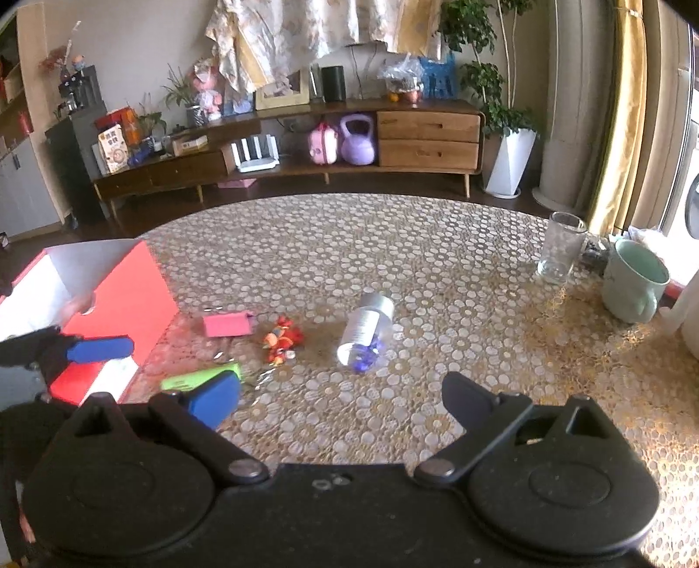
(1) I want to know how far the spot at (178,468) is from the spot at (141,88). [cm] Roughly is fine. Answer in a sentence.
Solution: The spot at (178,468) and the spot at (141,88) are 256 cm apart.
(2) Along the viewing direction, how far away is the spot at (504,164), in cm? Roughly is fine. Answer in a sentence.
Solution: The spot at (504,164) is at a depth of 141 cm.
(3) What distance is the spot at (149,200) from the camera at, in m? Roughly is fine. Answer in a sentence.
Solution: The spot at (149,200) has a depth from the camera of 2.07 m.
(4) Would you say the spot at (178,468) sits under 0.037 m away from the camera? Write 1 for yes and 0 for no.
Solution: 0
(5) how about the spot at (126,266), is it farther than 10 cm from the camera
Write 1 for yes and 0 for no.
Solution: 1
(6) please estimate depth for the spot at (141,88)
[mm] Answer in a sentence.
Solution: The range from the camera to the spot at (141,88) is 1600 mm.
